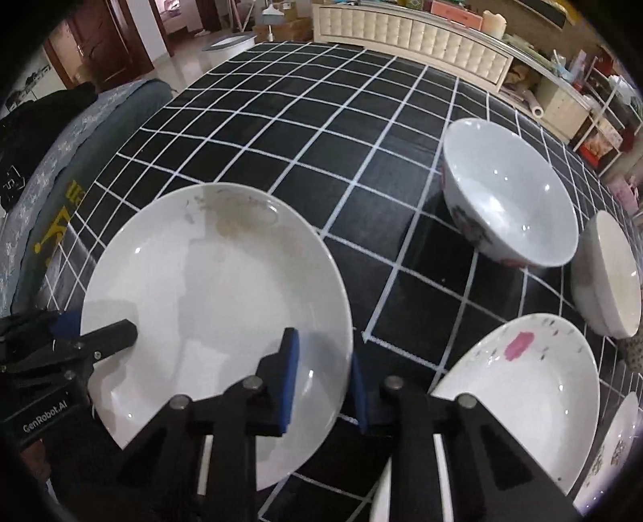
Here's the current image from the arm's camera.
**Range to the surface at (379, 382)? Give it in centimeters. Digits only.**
7.9

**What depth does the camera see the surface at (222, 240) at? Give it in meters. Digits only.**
0.141

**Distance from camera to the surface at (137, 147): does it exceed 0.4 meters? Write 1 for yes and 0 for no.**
0

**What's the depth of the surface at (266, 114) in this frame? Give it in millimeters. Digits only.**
199

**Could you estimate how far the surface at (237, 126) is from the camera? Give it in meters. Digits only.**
0.194

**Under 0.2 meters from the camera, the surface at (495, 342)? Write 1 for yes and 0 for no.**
1

